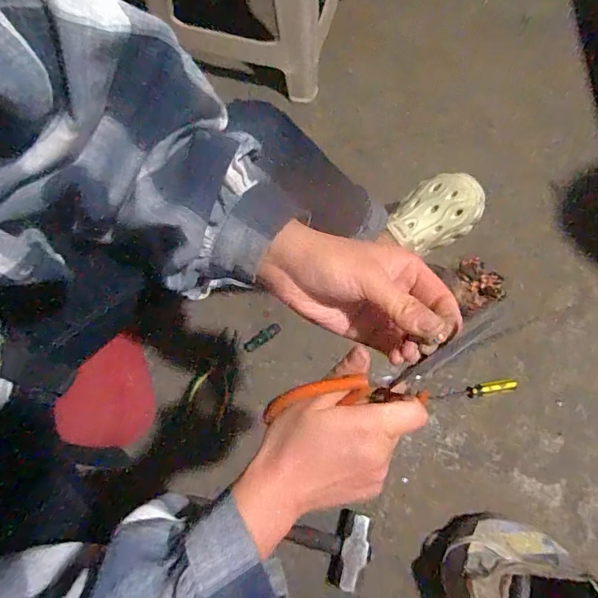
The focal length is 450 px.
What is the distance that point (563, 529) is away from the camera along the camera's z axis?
2.319 ft

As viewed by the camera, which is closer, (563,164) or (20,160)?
(20,160)

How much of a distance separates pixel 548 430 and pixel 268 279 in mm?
656

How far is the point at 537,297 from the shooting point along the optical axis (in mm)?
841

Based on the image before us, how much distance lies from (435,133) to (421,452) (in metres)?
0.641

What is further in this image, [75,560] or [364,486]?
[75,560]

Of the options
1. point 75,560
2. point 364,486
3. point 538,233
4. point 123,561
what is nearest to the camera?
point 123,561

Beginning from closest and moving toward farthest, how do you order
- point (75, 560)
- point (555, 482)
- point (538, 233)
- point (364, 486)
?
point (364, 486), point (75, 560), point (555, 482), point (538, 233)

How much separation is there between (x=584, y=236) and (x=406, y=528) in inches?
24.68

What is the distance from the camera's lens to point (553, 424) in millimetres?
762

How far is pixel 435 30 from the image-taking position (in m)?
1.071

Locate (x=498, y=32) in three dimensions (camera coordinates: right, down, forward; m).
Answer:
(0.469, -0.626, 1.065)

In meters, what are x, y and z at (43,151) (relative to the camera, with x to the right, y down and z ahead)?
(-0.181, -0.105, 0.322)

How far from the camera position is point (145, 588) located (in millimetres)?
273

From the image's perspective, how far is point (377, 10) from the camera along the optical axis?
111.3cm

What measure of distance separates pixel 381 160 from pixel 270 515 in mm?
798

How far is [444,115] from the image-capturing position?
3.208 feet

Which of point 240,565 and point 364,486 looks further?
point 364,486

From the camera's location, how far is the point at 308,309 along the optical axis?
1.067 ft

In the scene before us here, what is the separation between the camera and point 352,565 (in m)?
0.661

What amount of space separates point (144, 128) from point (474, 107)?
2.808ft

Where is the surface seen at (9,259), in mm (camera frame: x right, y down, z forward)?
(-174, -24, 273)

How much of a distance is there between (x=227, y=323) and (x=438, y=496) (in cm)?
45.9
